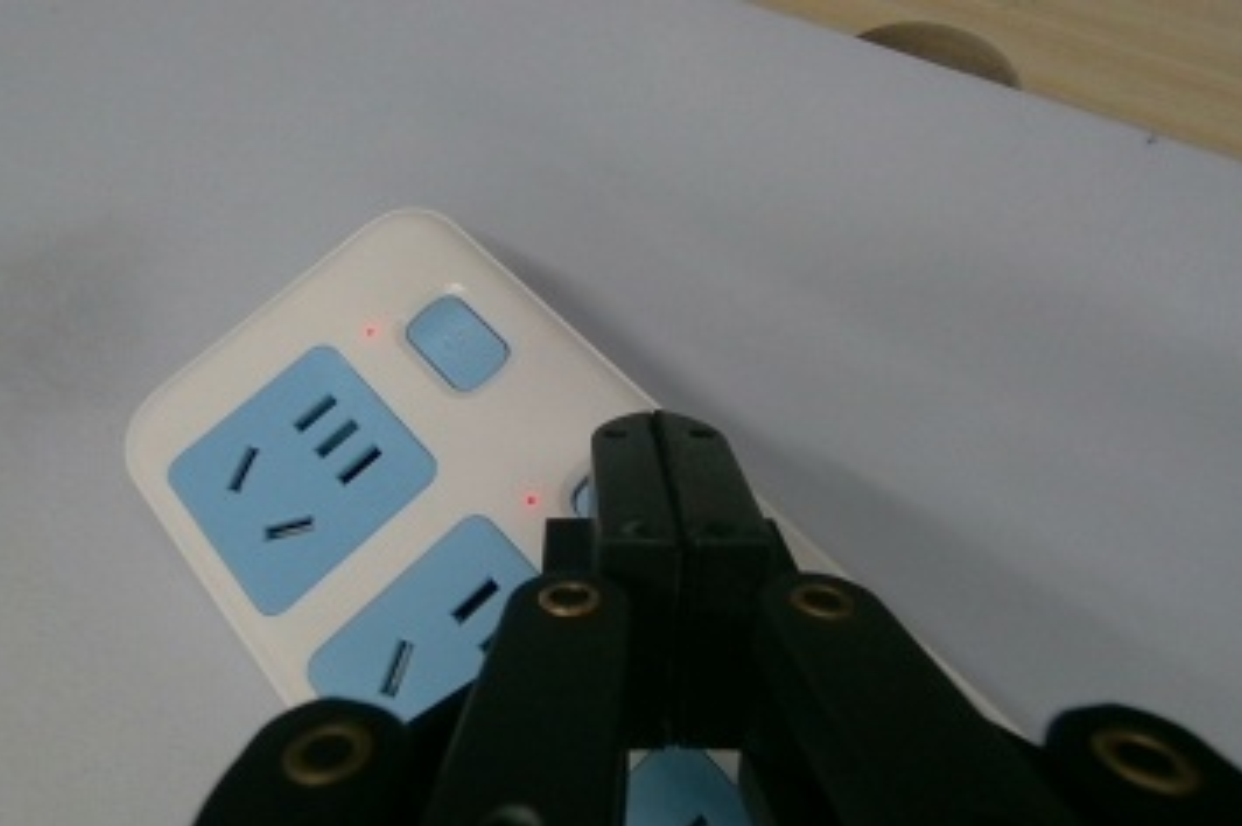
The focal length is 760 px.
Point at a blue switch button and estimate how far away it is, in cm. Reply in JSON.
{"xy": [463, 348], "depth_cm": 12.5}
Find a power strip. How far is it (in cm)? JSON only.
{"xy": [358, 446], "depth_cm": 12.1}
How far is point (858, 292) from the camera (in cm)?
15.4
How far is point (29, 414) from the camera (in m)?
0.165
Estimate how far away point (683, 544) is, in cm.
7.6
